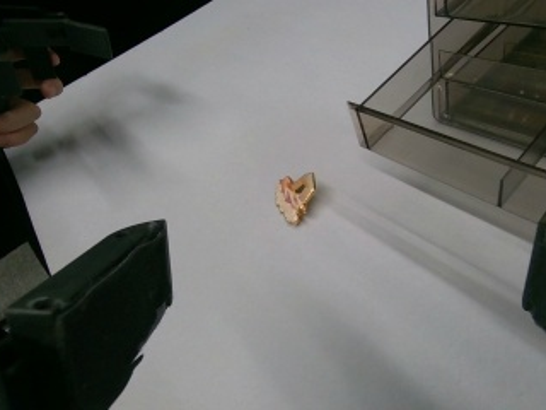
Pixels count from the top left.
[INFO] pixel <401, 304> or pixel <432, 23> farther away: pixel <432, 23>
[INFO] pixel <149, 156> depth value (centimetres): 33.9
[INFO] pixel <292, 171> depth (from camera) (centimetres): 25.5
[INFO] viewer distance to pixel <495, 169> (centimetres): 13.1
